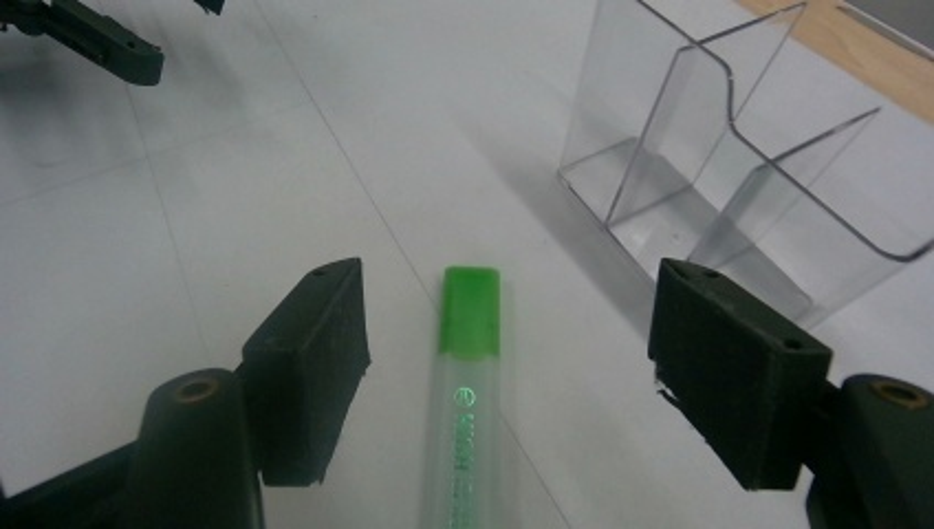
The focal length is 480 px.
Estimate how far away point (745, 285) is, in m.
0.167
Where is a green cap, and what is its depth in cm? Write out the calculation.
Location: (472, 283)
Opposite edges: (443, 312), (498, 312)
Apparent size = 498 - 443 = 55 px
Physical size ≈ 2.2 cm
Depth = focal length × physical size / apparent size = 480 × 2.2 / 55 = 19.2 cm
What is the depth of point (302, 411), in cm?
6.9
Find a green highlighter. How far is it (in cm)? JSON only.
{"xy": [465, 494], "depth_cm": 15.4}
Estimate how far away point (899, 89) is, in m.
0.324
